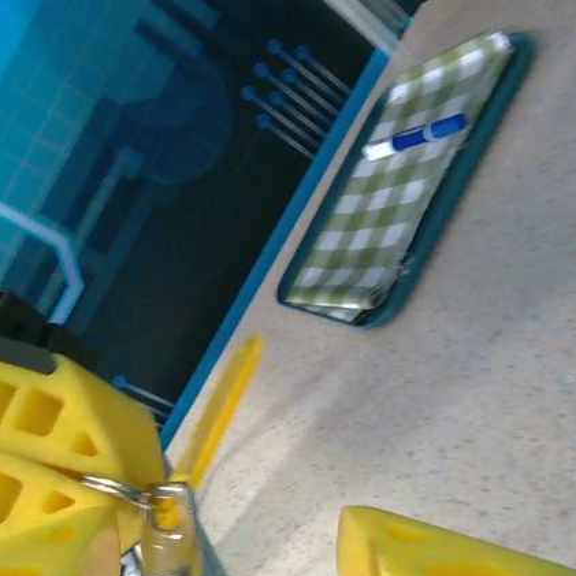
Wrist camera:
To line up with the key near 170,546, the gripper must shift left.
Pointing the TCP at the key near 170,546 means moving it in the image down.
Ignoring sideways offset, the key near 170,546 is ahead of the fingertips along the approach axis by one centimetre.
